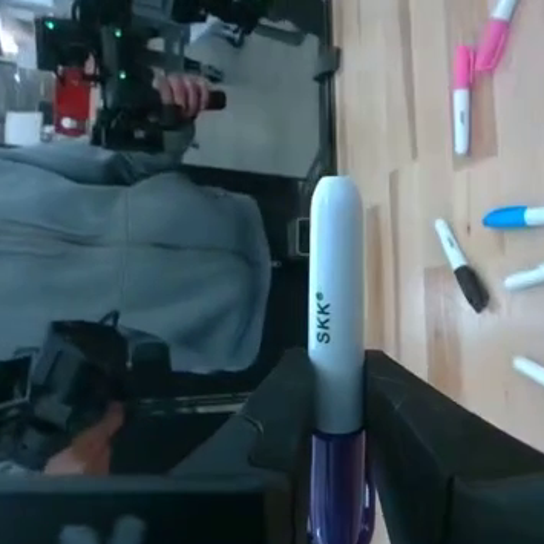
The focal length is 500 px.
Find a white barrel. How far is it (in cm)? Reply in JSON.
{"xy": [337, 206], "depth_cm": 9.5}
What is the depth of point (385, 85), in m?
0.501
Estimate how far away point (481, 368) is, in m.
0.372
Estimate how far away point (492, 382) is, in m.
0.361
